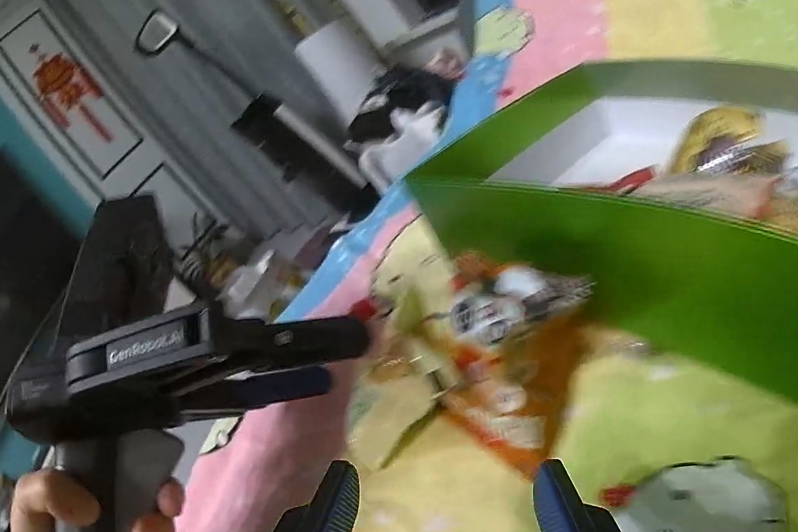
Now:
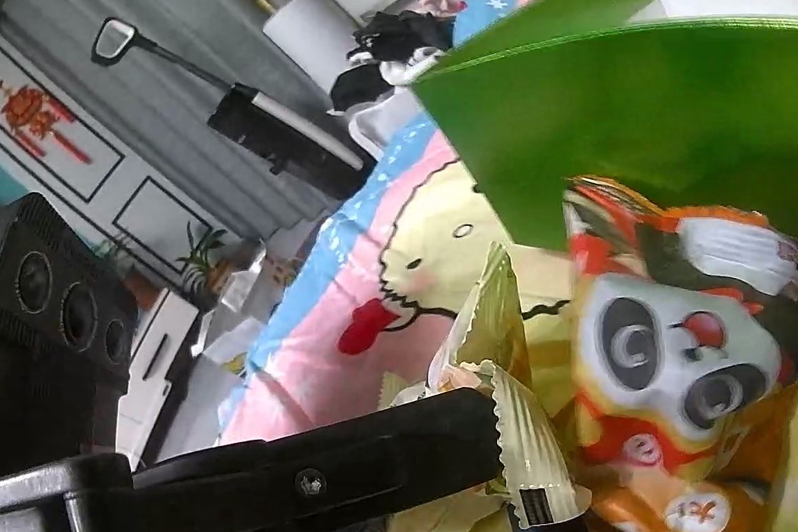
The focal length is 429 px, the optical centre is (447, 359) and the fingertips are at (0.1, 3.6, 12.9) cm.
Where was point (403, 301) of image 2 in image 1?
[383, 302]
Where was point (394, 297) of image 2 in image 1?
[378, 300]
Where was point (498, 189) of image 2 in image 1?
[453, 242]
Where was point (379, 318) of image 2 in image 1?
[368, 311]
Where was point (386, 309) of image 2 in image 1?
[371, 307]
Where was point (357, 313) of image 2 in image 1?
[354, 307]
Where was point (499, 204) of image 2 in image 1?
[452, 250]
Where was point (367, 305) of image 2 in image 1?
[358, 304]
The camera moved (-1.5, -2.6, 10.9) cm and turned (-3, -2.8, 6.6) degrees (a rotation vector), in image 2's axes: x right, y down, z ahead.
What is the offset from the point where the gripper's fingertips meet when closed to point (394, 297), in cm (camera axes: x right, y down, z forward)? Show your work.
In image 1: (378, 300)
Lens distortion: too large to triangulate
Depth by eye ~ 18.9 cm
Right of the camera = (x - centre x) * depth / focal length = (394 - 447) * 18.9 / 429 = -2.3 cm
Down from the camera = (y - centre y) * depth / focal length = (297 - 359) * 18.9 / 429 = -2.7 cm
From the fingertips = (right, down, depth) - fingertips = (-2.3, -2.7, 18.9) - (0.1, 3.6, 12.9) = (-2.4, -6.3, 6.0) cm
Between the fingers? no
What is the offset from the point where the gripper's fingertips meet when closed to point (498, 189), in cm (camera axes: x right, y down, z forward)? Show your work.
In image 1: (453, 242)
Lens distortion: too large to triangulate
Depth by eye ~ 13.0 cm
Right of the camera ~ 1.6 cm
Down from the camera ~ -5.5 cm
From the fingertips = (right, down, depth) - fingertips = (1.6, -5.5, 13.0) - (0.1, 3.6, 12.9) = (1.5, -9.1, 0.1) cm
Between the fingers? no
